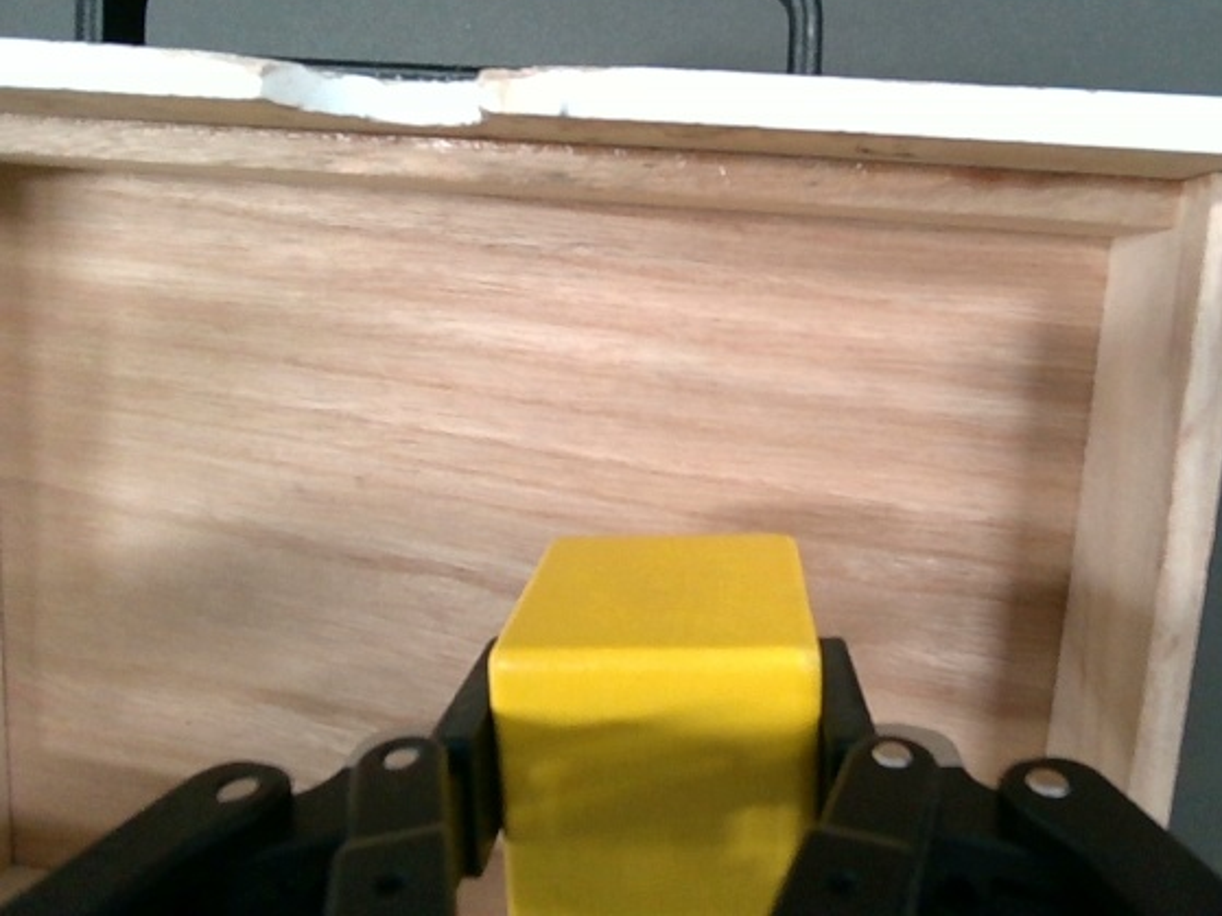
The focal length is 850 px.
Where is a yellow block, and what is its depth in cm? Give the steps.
Location: (652, 659)
Opposite edges: (497, 725), (816, 725)
Size in the image = 816 - 497 = 319 px
True size: about 4.8 cm
Distance = focal length * true size / size in the image = 850 * 4.8 / 319 = 12.8 cm
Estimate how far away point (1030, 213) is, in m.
0.19
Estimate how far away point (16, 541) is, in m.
0.26
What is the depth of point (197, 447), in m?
0.25
